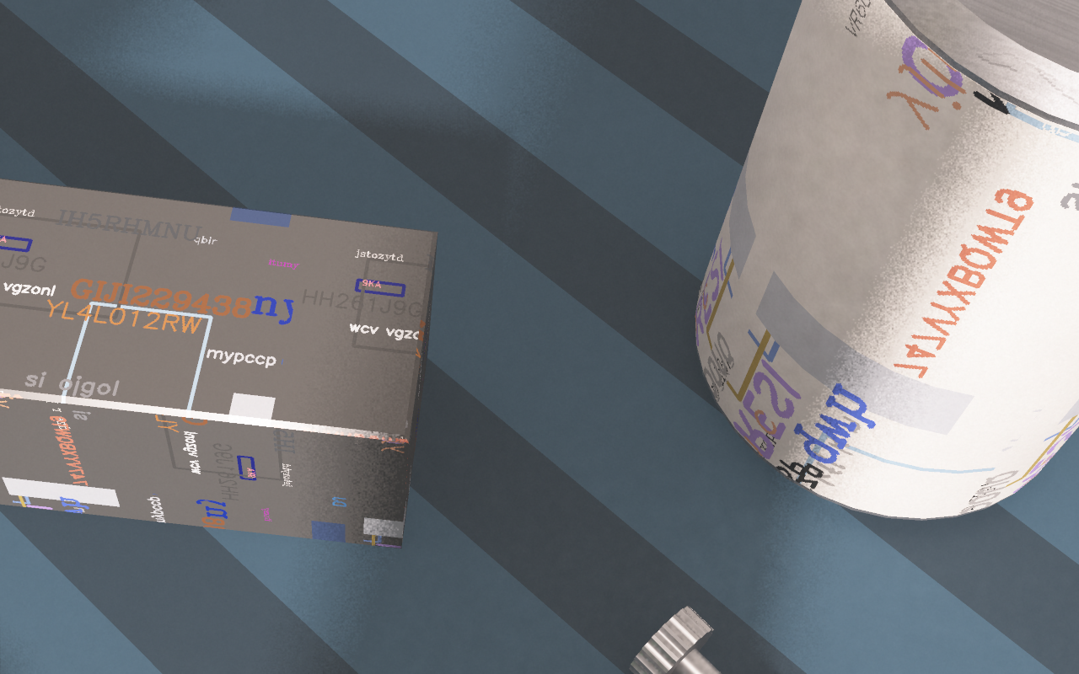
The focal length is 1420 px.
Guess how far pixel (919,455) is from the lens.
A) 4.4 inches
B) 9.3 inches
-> B
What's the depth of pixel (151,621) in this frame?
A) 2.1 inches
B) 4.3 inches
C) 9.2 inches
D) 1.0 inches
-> C
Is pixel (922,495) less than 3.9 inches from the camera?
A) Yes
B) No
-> B
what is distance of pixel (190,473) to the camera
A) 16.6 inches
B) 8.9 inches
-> B
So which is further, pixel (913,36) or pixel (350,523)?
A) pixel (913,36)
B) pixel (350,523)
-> B
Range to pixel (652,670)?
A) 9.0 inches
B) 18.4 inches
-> A
